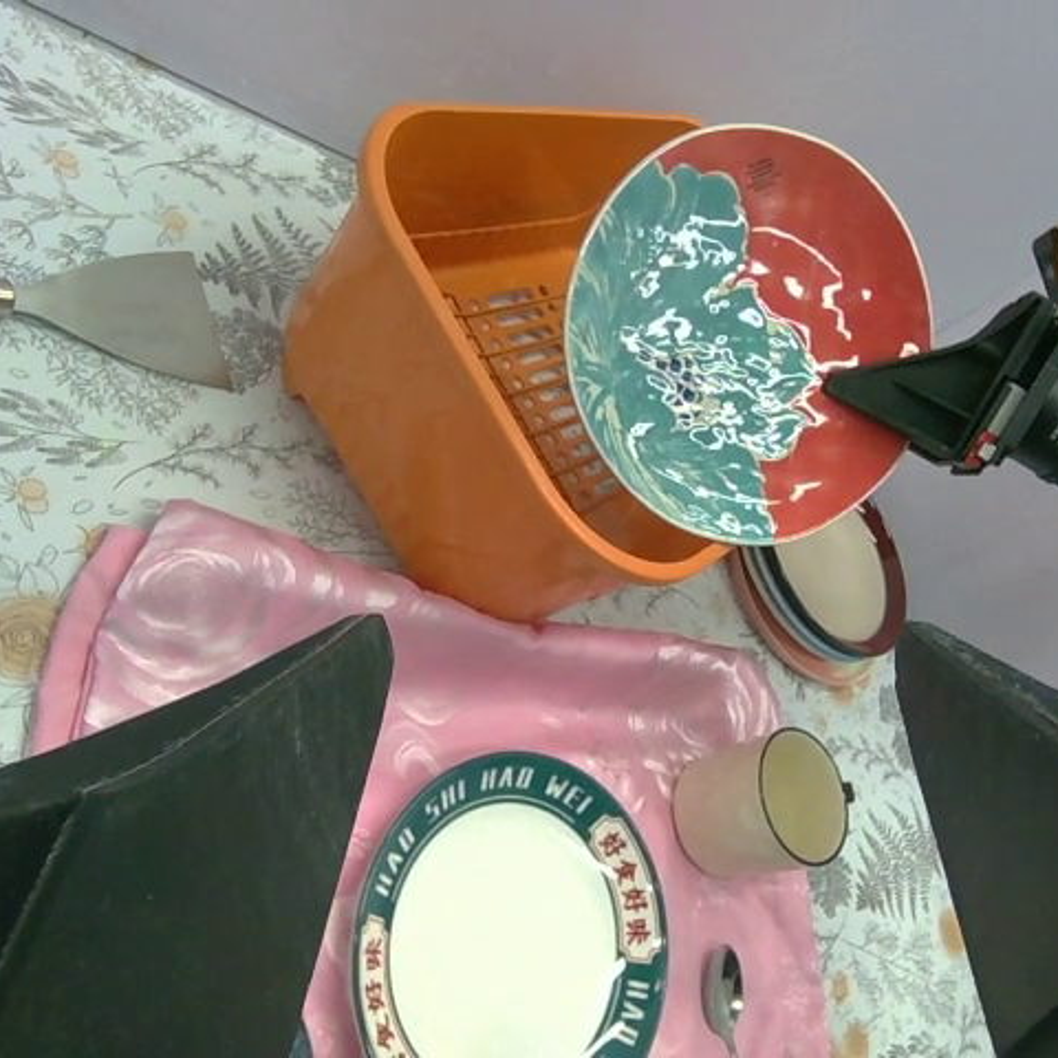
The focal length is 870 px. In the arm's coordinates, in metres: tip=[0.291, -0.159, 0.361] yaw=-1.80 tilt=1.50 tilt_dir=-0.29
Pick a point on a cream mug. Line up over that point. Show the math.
Cream mug: at (757, 805)
Going straight down, the gripper lands at: (85, 909)
Gap right in the picture ~ 0.323 m
Gap up in the picture ~ 0.094 m
Picture right, in the arm's axes = (cos(yaw), sin(yaw)) = (cos(-1.80), sin(-1.80)) = (-0.227, -0.974)
Picture up, in the arm's axes = (-sin(yaw), cos(yaw)) = (0.974, -0.227)
Move = gap right * picture right + gap up * picture up = 0.323 * (-0.227, -0.974) + 0.094 * (0.974, -0.227) = (0.018, -0.336) m
New position = tip + move = (0.291, -0.159) + (0.018, -0.336) = (0.309, -0.495) m
Length of the move = sqrt(0.018**2 + (-0.336)**2) = 0.336 m
Lined up before the move (within 0.02 m)? 0.336 >= 0.02, so no
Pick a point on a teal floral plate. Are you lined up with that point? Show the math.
Teal floral plate: at (746, 265)
Going straight down, the gripper lands at: (85, 909)
Gap right in the picture ~ 0.151 m
Gap up in the picture ~ 0.311 m
Picture right, in the arm's axes = (cos(yaw), sin(yaw)) = (cos(-1.80), sin(-1.80)) = (-0.227, -0.974)
Picture up, in the arm's axes = (-sin(yaw), cos(yaw)) = (0.974, -0.227)
Move = gap right * picture right + gap up * picture up = 0.151 * (-0.227, -0.974) + 0.311 * (0.974, -0.227) = (0.269, -0.218) m
New position = tip + move = (0.291, -0.159) + (0.269, -0.218) = (0.560, -0.377) m
Length of the move = sqrt(0.269**2 + (-0.218)**2) = 0.346 m
Lined up (within 0.02 m)? 0.346 >= 0.02, so no
